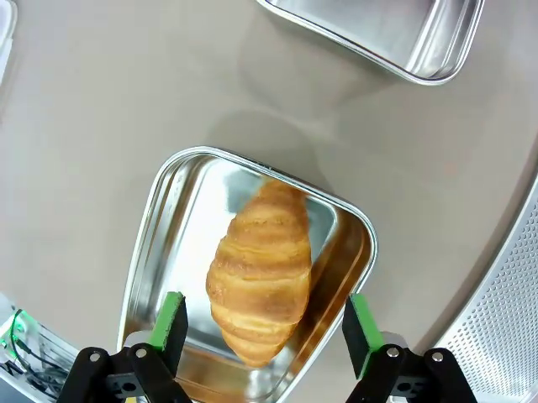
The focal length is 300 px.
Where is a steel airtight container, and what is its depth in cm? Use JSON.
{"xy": [155, 217], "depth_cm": 16.8}
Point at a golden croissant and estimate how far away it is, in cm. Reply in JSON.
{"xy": [262, 269], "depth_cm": 17.7}
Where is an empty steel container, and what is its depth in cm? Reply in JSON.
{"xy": [396, 43], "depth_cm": 17.1}
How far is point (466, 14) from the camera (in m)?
0.16
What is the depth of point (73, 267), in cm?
23.5
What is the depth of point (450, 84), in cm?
17.8
